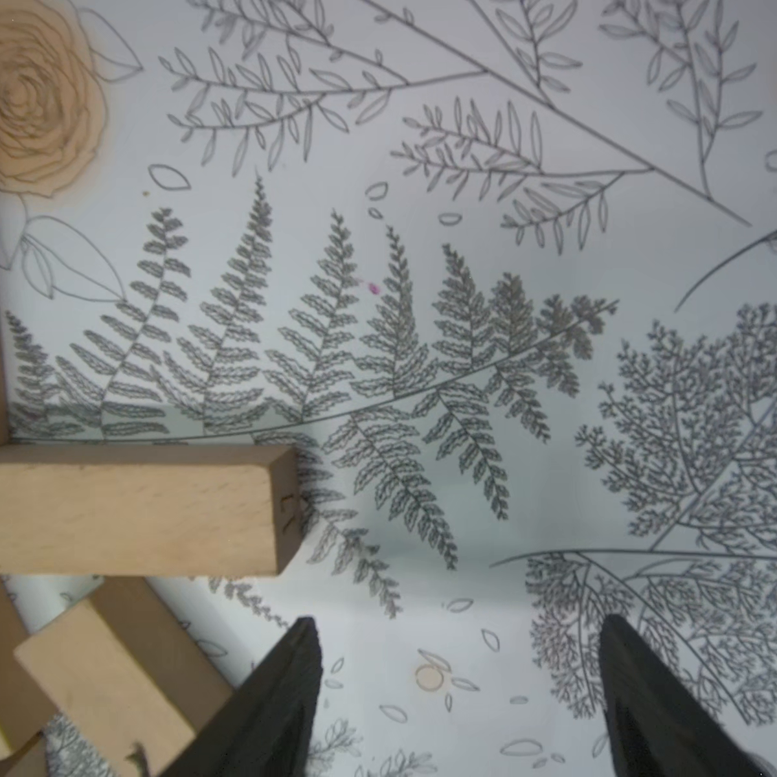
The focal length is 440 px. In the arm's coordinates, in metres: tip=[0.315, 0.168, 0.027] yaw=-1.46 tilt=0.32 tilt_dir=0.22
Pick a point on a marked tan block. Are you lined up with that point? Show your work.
Marked tan block: pixel (151, 511)
Where the gripper would land: (458, 593)
Error right in the image ≈ -0.067 m
Error up in the image ≈ 0.026 m
Image right, in the arm's axes = (cos(yaw), sin(yaw)) = (cos(-1.46), sin(-1.46)) = (0.111, -0.994)
Image up, in the arm's axes = (-sin(yaw), cos(yaw)) = (0.994, 0.111)
Move = error right * image right + error up * image up = -0.067 * (0.111, -0.994) + 0.026 * (0.994, 0.111) = (0.018, 0.069) m
Target = tip + move = (0.315, 0.168) + (0.018, 0.069) = (0.333, 0.237) m
Distance to move = sqrt(0.018^2 + 0.069^2) = 0.071 m
Lined up (within 0.02 m)? 0.071 >= 0.02, so no
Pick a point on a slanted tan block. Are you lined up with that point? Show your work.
Slanted tan block: pixel (121, 667)
Where the gripper would land: (458, 593)
Error right in the image ≈ -0.080 m
Error up in the image ≈ -0.012 m
Image right, in the arm's axes = (cos(yaw), sin(yaw)) = (cos(-1.46), sin(-1.46)) = (0.111, -0.994)
Image up, in the arm's axes = (-sin(yaw), cos(yaw)) = (0.994, 0.111)
Move = error right * image right + error up * image up = -0.080 * (0.111, -0.994) + (-0.012) * (0.994, 0.111) = (-0.021, 0.078) m
Target = tip + move = (0.315, 0.168) + (-0.021, 0.078) = (0.294, 0.246) m
Distance to move = sqrt((-0.021)^2 + 0.078^2) = 0.081 m
Lined up (within 0.02 m)? 0.081 >= 0.02, so no
